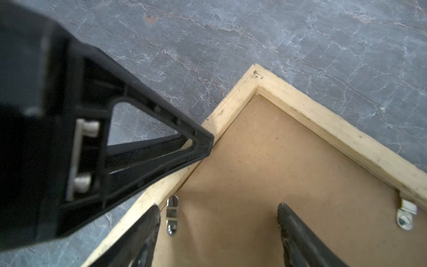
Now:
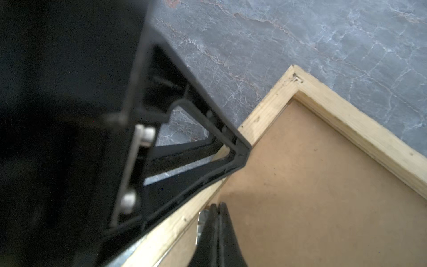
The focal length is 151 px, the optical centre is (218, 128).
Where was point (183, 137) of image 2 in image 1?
[156, 136]
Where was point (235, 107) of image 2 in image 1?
[203, 107]
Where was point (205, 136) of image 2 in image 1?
[175, 133]
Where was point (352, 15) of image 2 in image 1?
[310, 19]
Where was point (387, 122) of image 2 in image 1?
[342, 114]
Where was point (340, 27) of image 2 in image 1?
[299, 31]
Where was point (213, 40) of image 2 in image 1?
[185, 50]
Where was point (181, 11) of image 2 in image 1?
[158, 26]
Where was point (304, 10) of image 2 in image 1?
[266, 18]
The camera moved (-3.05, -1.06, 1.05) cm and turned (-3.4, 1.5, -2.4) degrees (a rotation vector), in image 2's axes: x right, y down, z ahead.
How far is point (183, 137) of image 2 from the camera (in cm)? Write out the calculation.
In image 1: (156, 136)
Lens distortion: small
With the camera's turn undone = (156, 136) rotated by (3.4, -1.5, 2.4) degrees = (151, 124)
Shift in x = 151 - 183 = -32 px
Pixels from centre = 151 - 218 = -67 px
Depth = (focal length * move right - pixels from centre * move ahead) / shift = (151 * (-3.05) - (-67) * 1.05) / (-32) = (-460.55 - (-70.35)) / (-32) = -390.2 / (-32) = 12.2 cm
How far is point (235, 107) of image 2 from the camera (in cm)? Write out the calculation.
In image 1: (203, 107)
Lens distortion: small
With the camera's turn undone = (203, 107) rotated by (3.4, -1.5, 2.4) degrees = (200, 97)
Shift in x = 200 - 235 = -35 px
Pixels from centre = 200 - 218 = -18 px
Depth = (focal length * move right - pixels from centre * move ahead) / shift = (151 * (-3.05) - (-18) * 1.05) / (-35) = (-460.55 - (-18.9)) / (-35) = -441.65 / (-35) = 12.6 cm
